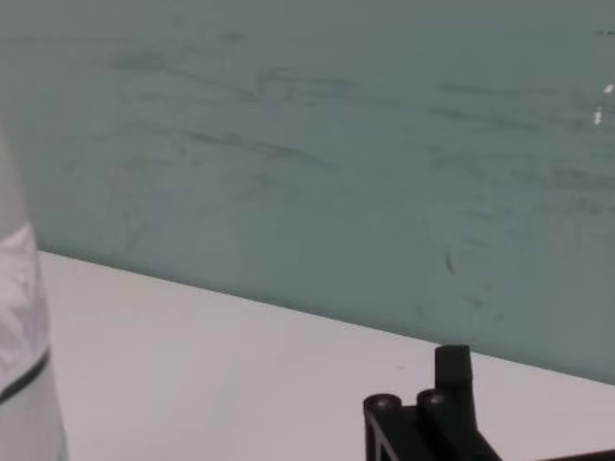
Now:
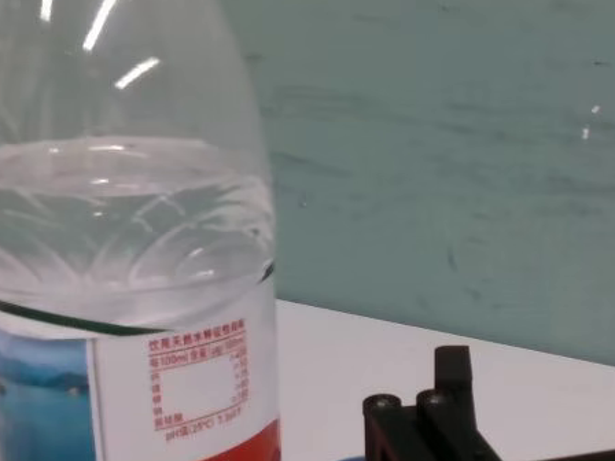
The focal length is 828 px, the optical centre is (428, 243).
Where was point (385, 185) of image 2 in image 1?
[375, 179]
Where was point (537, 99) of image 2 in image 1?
[540, 78]
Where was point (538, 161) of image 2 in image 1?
[543, 151]
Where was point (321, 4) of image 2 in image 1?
out of view
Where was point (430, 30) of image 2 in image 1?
[419, 1]
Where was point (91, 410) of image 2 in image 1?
out of view
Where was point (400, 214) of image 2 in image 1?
[392, 212]
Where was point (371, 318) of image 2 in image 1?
[364, 328]
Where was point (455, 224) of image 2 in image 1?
[452, 223]
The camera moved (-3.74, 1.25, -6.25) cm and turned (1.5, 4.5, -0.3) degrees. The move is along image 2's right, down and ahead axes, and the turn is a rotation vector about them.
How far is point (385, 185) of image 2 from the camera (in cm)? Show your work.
Match in image 1: (375, 179)
Lens distortion: small
Without the rotation = (375, 179) rotated by (-1.5, -4.5, 0.3) degrees = (310, 200)
Parallax in x = 310 - 385 = -75 px
Pixels from centre = 310 - 428 = -118 px
Depth = (focal length * move right - pixels from centre * move ahead) / parallax = (828 * (-3.74) - (-118) * (-6.25)) / (-75) = (-3096.72 - 737.5) / (-75) = -3834.22 / (-75) = 51.1 cm
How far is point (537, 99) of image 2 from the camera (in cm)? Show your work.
Match in image 1: (540, 78)
Lens distortion: small
Without the rotation = (540, 78) rotated by (-1.5, -4.5, 0.3) degrees = (475, 102)
Parallax in x = 475 - 537 = -62 px
Pixels from centre = 475 - 428 = 47 px
Depth = (focal length * move right - pixels from centre * move ahead) / parallax = (828 * (-3.74) - 47 * (-6.25)) / (-62) = (-3096.72 - (-293.75)) / (-62) = -2802.97 / (-62) = 45.2 cm
